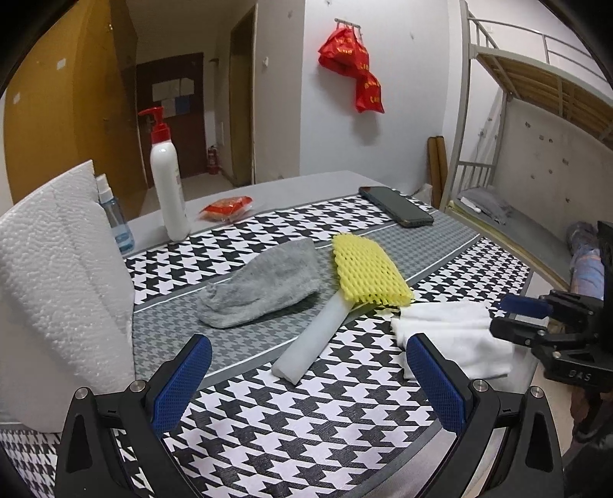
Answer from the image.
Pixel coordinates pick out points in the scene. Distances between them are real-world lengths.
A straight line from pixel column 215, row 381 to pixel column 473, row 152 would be 2.457 meters long.
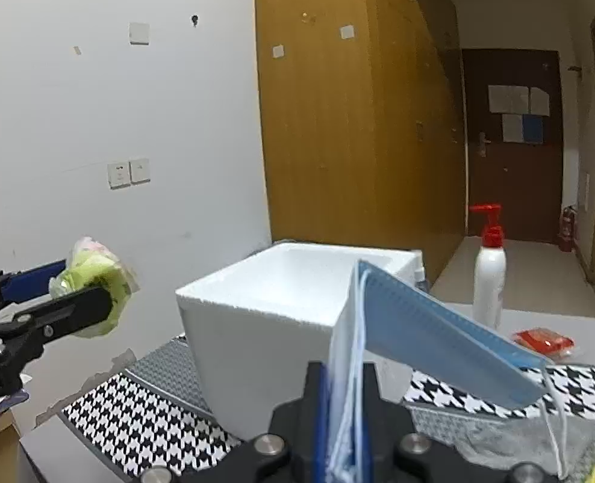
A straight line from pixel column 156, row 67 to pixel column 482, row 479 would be 1.498 meters long.
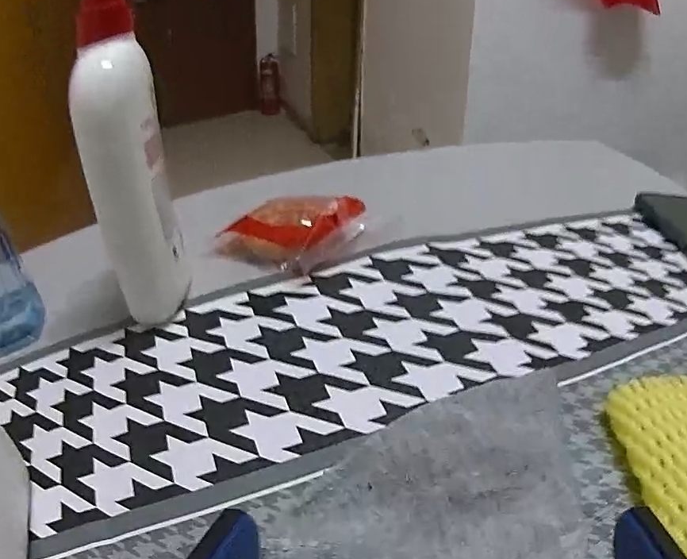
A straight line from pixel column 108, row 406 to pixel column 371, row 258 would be 0.164 meters long.
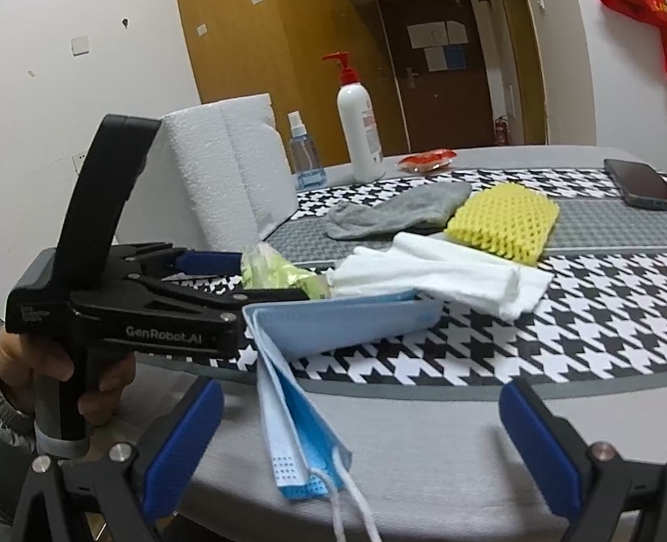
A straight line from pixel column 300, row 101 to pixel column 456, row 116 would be 2.679 meters long.
